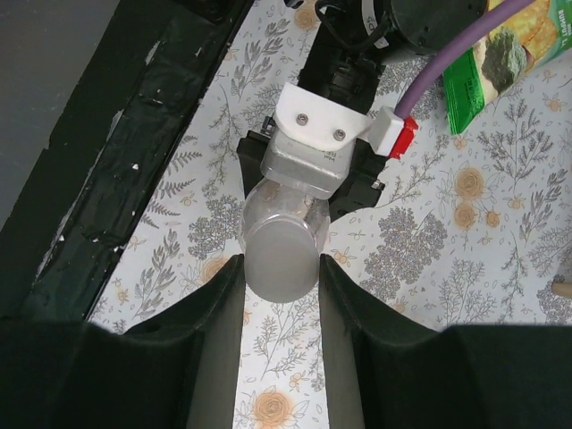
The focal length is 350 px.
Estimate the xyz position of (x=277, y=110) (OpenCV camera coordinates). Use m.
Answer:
(-0.004, -0.053, 0.171)

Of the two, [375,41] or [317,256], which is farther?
[375,41]

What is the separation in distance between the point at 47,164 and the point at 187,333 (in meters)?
0.40

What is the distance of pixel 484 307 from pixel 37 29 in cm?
61.8

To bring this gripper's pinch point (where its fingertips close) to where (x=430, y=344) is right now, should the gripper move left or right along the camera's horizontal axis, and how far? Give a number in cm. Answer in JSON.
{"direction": "right", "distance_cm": 1.8}

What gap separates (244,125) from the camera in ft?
1.33

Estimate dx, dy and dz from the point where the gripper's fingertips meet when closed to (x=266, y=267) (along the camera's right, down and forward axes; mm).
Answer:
(-7, 2, 3)

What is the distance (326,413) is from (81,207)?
0.37 meters

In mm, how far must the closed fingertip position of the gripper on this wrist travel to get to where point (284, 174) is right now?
50

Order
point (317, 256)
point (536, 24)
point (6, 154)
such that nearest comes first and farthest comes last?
point (317, 256) → point (536, 24) → point (6, 154)

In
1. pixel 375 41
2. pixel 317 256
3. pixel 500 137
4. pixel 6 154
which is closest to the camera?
pixel 317 256

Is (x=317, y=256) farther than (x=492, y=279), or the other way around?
(x=492, y=279)

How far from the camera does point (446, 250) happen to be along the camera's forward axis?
0.44 m

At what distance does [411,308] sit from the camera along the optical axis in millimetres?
433

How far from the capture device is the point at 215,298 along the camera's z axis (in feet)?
0.32

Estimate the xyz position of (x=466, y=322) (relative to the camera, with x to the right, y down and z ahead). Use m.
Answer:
(0.228, 0.132, 0.442)

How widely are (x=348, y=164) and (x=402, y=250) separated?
0.29 m

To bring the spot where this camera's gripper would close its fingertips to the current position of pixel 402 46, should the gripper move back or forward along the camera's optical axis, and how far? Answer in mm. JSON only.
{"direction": "forward", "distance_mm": 36}

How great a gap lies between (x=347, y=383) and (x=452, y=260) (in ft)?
1.34

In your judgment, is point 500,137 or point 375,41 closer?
point 375,41

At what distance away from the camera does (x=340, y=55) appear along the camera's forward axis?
0.23 metres

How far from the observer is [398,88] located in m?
0.43

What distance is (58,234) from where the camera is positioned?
0.38 metres

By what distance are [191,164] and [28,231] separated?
0.19 metres

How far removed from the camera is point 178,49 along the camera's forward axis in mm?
397

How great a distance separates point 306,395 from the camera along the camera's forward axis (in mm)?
419

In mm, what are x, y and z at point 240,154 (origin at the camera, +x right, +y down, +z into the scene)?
(-29, -41, 226)
